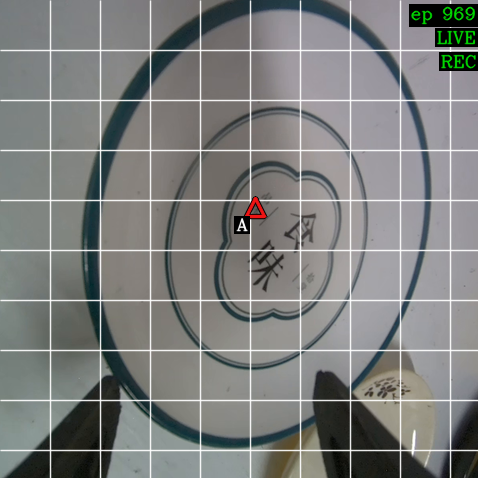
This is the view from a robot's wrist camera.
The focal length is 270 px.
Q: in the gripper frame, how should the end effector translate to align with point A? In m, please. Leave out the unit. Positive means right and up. [0.019, 0.042]
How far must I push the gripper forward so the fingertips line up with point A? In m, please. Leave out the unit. 0.057
